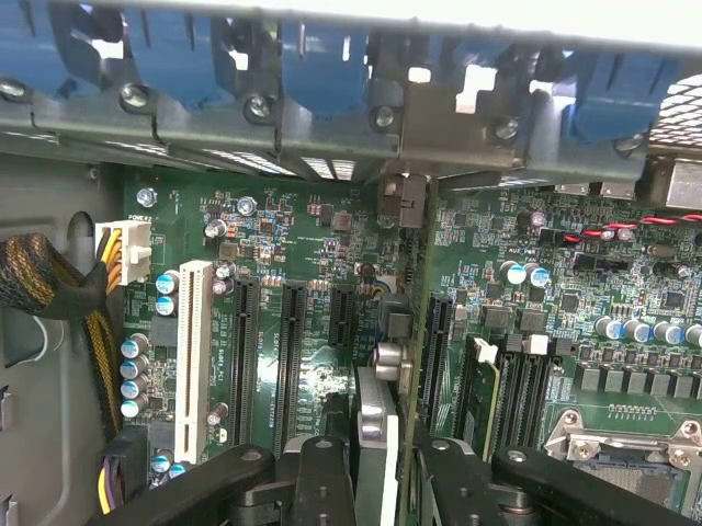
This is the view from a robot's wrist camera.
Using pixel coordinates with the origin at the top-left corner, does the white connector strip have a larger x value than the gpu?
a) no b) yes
a
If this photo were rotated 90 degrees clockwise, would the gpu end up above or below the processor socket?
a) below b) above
b
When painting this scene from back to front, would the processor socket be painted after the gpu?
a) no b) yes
a
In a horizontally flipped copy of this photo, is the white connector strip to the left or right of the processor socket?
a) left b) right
b
